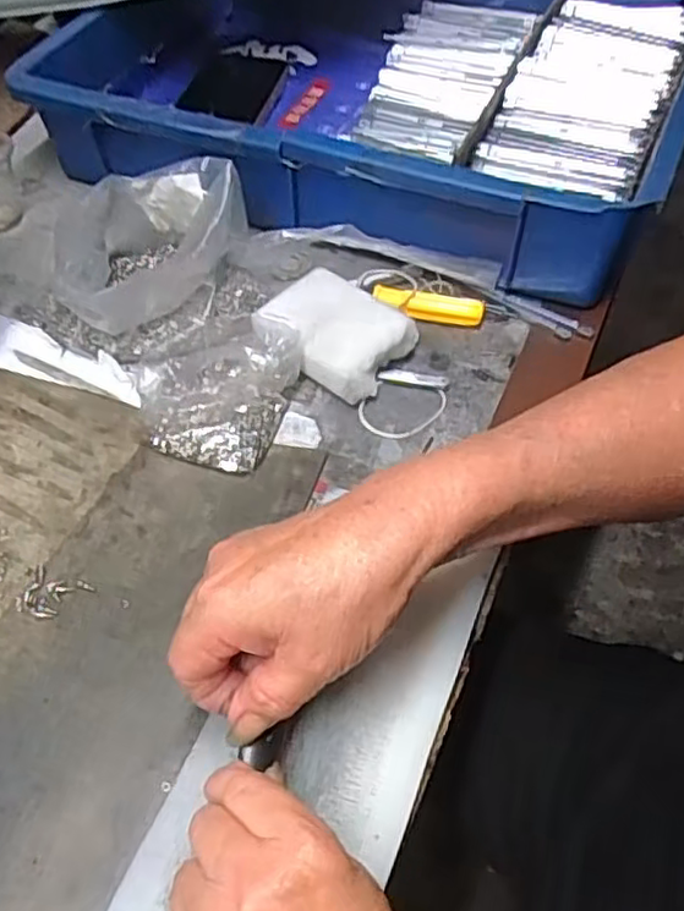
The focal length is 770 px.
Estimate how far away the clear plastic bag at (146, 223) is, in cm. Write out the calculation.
Opposite edges: (52, 229), (247, 229)
Physical span ≈ 12.0 cm
Span in pixels = 247 - 52 = 195 px
Depth = focal length × physical span / span in pixels = 770 × 12.0 / 195 = 47.4 cm
